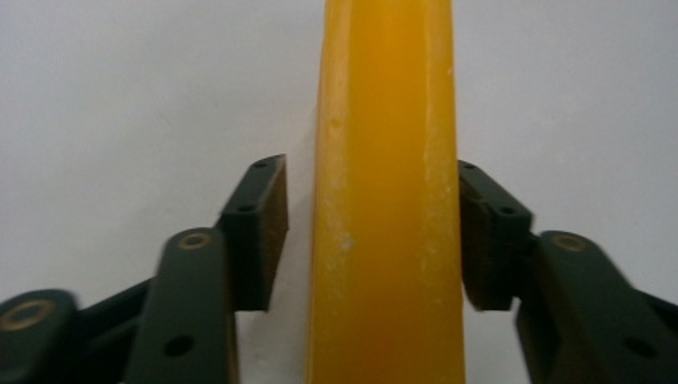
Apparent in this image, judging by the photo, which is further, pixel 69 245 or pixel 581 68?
pixel 581 68

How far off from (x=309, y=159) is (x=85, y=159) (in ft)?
0.271

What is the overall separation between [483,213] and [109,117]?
0.135m

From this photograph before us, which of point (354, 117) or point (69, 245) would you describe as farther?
point (69, 245)

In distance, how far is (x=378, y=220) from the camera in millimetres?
67

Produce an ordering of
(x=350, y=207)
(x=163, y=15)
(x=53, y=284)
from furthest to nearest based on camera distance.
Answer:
(x=163, y=15) → (x=53, y=284) → (x=350, y=207)

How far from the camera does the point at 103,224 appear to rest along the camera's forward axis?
124 millimetres

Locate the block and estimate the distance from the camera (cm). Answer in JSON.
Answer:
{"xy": [384, 199], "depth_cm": 6.8}

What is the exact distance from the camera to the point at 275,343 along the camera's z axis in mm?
122

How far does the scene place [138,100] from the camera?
0.133m

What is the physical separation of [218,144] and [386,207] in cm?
8.8

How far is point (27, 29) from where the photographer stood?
13.3 cm

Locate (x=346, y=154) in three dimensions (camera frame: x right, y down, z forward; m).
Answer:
(0.001, -0.007, 0.068)

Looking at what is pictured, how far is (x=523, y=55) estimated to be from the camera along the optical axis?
15.2 cm

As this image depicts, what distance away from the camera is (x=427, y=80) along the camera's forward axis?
0.235ft

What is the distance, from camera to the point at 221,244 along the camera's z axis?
0.237 ft

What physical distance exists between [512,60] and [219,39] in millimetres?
125

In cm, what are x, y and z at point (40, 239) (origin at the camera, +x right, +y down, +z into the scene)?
(-10.5, 1.7, 12.1)
